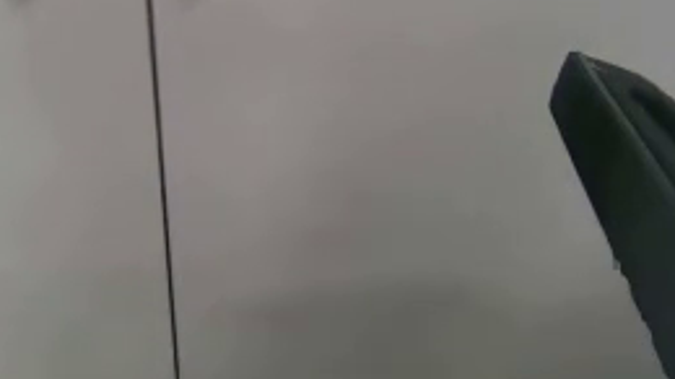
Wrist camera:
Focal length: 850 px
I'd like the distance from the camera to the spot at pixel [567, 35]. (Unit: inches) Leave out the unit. 18.0
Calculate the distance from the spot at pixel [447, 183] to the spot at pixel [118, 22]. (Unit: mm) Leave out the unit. 225
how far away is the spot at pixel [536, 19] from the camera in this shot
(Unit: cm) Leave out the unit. 44.7
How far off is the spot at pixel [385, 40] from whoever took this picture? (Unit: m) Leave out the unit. 0.439
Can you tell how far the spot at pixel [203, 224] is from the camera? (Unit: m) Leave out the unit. 0.519
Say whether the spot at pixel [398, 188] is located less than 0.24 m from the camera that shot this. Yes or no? no
